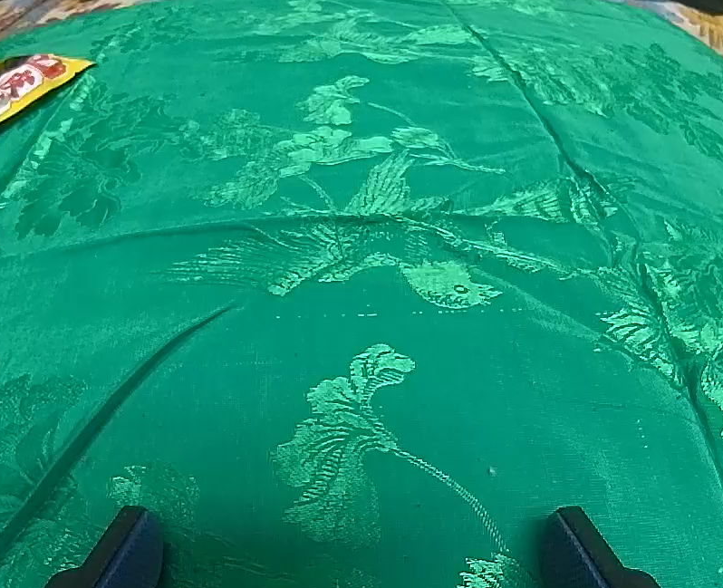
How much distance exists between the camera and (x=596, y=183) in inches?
8.32

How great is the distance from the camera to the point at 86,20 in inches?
16.13

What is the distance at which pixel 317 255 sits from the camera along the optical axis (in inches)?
6.93

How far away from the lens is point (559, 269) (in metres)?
0.173

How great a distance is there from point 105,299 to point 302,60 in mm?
194

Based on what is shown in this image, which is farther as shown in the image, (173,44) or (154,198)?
(173,44)

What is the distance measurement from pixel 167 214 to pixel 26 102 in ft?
0.536

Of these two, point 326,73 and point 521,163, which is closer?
point 521,163

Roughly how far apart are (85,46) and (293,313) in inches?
12.83

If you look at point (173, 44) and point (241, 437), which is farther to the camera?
point (173, 44)

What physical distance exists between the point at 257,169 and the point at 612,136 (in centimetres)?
16.6

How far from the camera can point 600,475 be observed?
12.2 cm

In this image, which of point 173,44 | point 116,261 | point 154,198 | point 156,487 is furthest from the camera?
point 173,44

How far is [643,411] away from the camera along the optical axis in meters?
0.135

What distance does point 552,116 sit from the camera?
25.3 centimetres

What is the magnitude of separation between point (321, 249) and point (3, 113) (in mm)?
220

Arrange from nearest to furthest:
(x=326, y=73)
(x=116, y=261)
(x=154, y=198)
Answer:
(x=116, y=261)
(x=154, y=198)
(x=326, y=73)

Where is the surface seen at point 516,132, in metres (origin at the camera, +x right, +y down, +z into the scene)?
(0.069, -0.074, 0.238)

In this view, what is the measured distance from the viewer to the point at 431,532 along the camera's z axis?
0.113 m

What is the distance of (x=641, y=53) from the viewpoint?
34.4 cm

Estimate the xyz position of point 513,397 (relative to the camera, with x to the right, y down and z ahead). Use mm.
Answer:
(39, 26, 139)

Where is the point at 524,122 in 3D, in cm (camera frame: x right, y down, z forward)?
(7.5, -8.1, 24.5)

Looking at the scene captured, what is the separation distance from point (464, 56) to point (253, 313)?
8.91 inches
